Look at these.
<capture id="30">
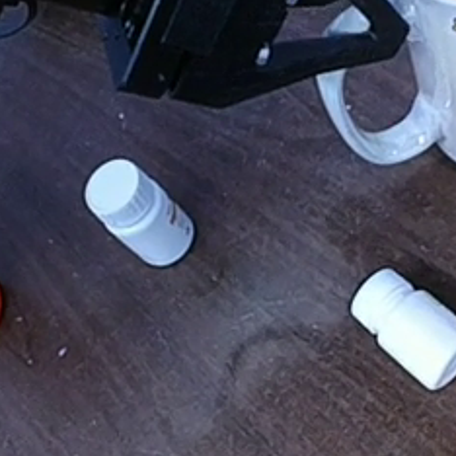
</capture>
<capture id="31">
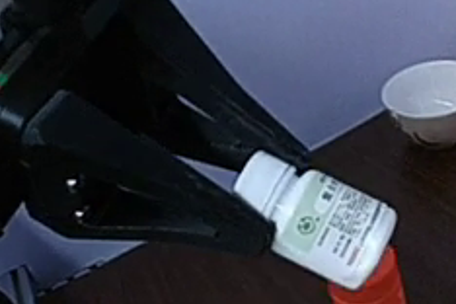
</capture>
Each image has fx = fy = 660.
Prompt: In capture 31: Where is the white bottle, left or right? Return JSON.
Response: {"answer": "right"}

